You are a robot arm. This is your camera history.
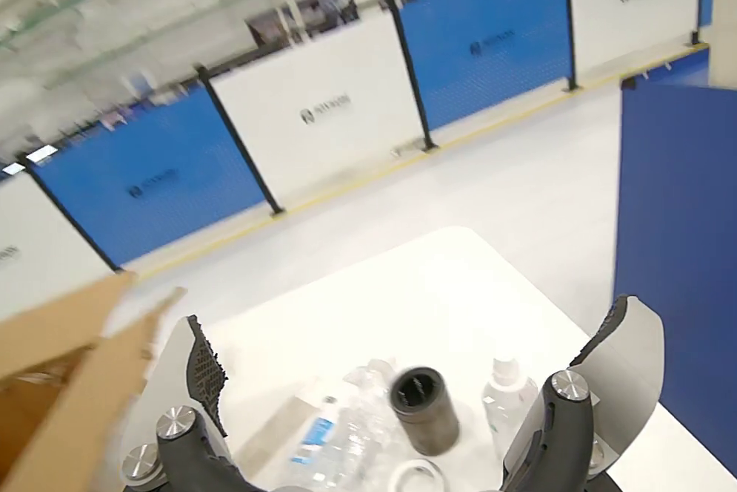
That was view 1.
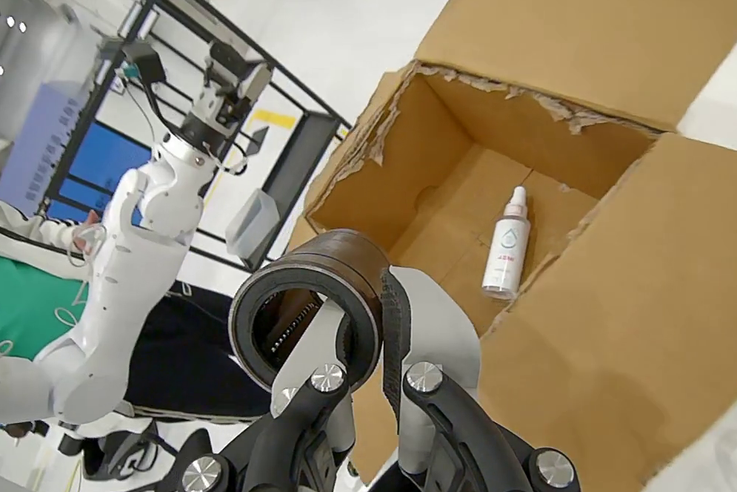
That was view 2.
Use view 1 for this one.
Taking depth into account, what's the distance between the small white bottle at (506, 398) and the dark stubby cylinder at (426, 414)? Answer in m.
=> Approximately 0.073 meters
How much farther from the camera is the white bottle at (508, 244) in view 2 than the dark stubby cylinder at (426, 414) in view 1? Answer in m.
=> 0.123 meters
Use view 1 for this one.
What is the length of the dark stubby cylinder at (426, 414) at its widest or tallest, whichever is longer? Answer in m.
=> Approximately 0.081 meters
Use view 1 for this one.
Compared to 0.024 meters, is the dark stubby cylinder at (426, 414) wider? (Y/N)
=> Y
